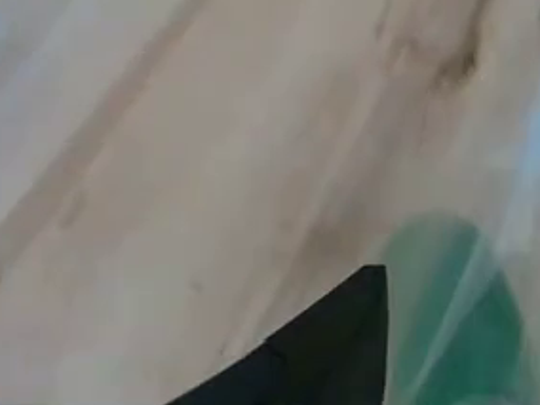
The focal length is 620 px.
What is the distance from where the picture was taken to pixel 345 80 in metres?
0.277

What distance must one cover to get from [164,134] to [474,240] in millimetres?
137

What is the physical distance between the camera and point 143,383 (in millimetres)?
233

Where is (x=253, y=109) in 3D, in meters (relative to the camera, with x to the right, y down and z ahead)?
(-0.006, -0.041, 0.274)

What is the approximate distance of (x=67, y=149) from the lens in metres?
0.273

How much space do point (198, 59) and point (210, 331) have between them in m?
0.122

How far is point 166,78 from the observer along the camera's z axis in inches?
11.17

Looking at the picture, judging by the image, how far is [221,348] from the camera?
0.235 meters

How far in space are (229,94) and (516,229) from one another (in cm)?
13.7

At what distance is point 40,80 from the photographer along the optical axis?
0.287 meters

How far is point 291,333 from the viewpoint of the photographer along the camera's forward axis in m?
0.079

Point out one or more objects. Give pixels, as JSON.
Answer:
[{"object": "roll", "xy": [443, 312]}]

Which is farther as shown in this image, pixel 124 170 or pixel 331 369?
pixel 124 170

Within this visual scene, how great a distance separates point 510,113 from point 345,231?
95mm

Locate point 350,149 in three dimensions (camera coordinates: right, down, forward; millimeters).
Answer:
(35, -23, 263)

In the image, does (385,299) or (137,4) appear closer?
(385,299)

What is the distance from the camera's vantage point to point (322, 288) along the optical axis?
240mm
